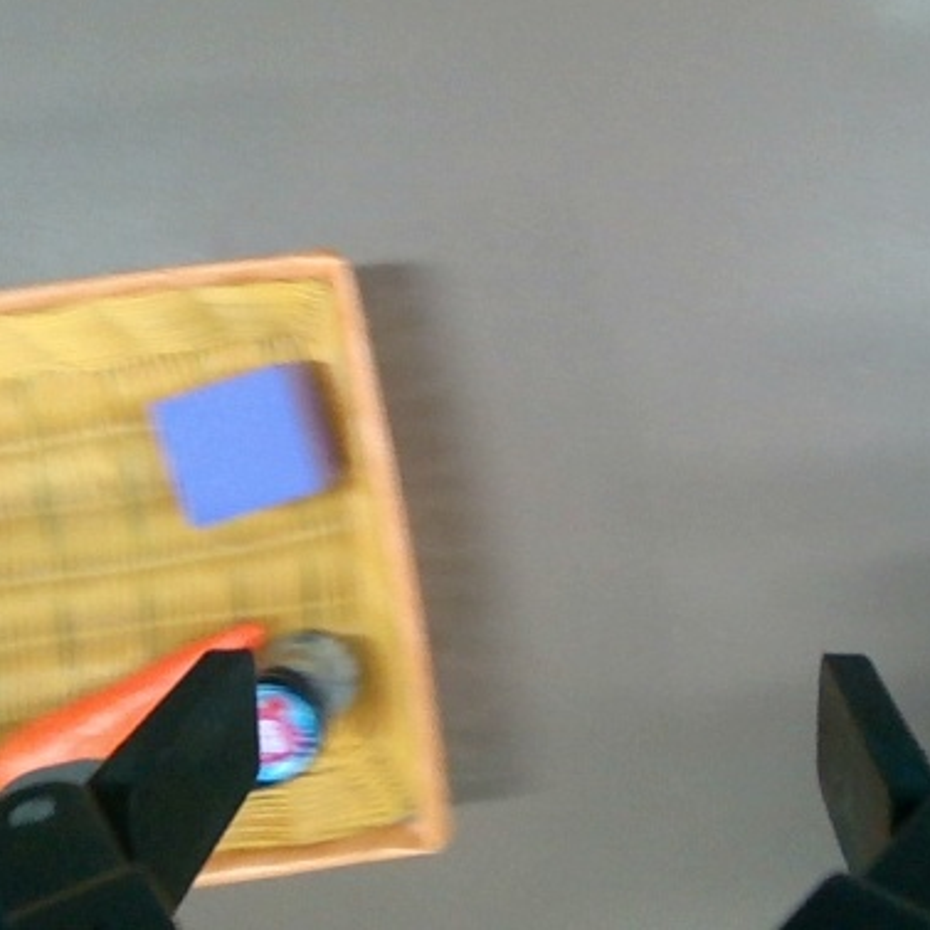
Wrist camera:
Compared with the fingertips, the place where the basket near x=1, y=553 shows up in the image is higher.
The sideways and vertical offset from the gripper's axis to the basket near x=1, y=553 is 0.296 meters to the left and 0.071 meters down.
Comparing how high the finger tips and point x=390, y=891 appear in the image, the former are higher.
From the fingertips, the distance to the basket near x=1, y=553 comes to 0.439 meters.
